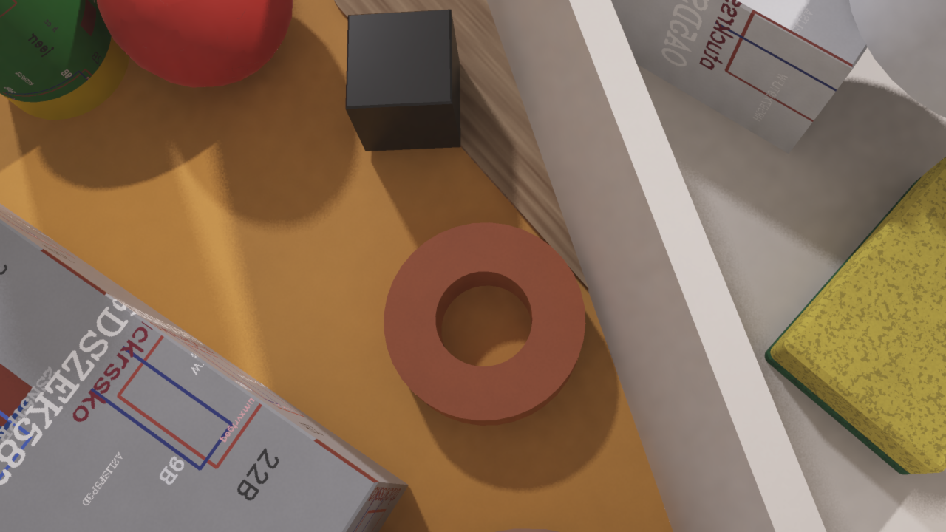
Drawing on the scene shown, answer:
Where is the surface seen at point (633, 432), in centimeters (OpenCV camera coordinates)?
(5.4, 5.6, 27.2)

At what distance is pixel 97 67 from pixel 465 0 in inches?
5.63

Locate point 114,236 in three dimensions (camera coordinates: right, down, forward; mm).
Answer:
(-134, -11, 304)

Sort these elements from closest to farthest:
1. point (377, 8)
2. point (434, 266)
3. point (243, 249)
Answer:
point (434, 266) → point (243, 249) → point (377, 8)

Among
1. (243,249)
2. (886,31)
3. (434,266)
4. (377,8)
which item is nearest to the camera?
(886,31)

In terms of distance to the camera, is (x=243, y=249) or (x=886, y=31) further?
(x=243, y=249)

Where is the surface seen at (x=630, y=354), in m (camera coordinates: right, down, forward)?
(0.047, 0.026, 0.242)

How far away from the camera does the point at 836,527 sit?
0.841 ft

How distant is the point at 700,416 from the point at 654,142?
61 millimetres

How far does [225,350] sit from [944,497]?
24.4cm

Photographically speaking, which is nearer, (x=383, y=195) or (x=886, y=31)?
(x=886, y=31)

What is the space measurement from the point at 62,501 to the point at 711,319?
17.8 cm

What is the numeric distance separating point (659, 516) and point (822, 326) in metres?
0.08

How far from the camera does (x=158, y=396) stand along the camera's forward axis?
22.6cm

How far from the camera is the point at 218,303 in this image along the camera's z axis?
294mm

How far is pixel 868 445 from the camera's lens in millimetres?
260

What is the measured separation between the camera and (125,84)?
32.1 centimetres

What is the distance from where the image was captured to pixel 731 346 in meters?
0.16

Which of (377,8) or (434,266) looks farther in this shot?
(377,8)

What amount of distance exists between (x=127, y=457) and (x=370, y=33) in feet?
0.51

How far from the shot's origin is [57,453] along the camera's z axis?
22.4cm

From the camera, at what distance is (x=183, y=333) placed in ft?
0.90

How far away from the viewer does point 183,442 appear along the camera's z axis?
0.729 ft
